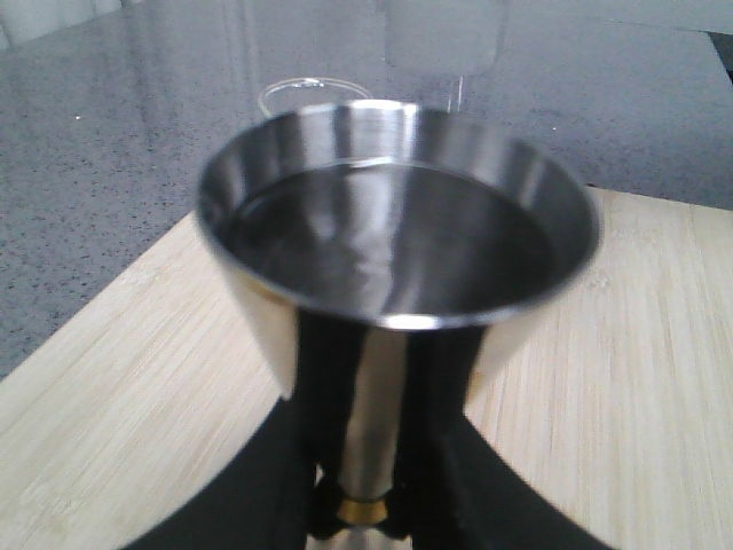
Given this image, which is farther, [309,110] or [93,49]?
[93,49]

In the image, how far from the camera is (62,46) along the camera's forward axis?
1.738 ft

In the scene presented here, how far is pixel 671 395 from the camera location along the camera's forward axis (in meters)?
0.199

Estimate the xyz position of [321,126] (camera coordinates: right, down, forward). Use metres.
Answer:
(-0.007, -0.020, 0.091)

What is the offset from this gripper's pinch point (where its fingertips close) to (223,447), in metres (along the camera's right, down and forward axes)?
(-0.044, 0.028, 0.060)

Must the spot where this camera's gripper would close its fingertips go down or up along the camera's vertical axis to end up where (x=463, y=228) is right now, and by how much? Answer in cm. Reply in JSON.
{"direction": "up", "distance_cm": 3.7}

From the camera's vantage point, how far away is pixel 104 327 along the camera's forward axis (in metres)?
0.216

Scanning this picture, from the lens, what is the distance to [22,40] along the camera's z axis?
544 millimetres

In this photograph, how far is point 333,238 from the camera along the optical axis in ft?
0.314

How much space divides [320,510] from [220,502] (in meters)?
0.012

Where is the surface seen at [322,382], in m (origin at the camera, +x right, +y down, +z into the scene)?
(-0.005, 0.015, 0.064)

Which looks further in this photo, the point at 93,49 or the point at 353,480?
the point at 93,49

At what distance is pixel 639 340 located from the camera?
219 mm

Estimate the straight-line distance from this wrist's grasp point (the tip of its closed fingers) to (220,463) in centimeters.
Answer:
7.8

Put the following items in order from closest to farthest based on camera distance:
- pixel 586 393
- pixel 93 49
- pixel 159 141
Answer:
pixel 586 393
pixel 159 141
pixel 93 49

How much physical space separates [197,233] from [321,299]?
19.2 centimetres

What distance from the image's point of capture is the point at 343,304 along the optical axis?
92mm

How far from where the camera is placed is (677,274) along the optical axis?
0.254 m

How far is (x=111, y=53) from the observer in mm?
520

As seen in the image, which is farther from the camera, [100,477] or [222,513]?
[100,477]

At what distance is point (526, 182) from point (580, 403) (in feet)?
0.431

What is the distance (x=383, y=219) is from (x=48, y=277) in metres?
0.227

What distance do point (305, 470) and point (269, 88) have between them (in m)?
0.423

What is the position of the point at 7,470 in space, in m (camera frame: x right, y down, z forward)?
(-0.106, 0.064, 0.168)

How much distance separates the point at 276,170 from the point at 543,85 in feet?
1.506

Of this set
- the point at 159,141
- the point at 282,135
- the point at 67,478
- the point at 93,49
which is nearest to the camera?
the point at 282,135

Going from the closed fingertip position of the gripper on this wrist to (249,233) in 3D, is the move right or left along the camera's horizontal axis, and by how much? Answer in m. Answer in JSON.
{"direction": "left", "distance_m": 0.017}
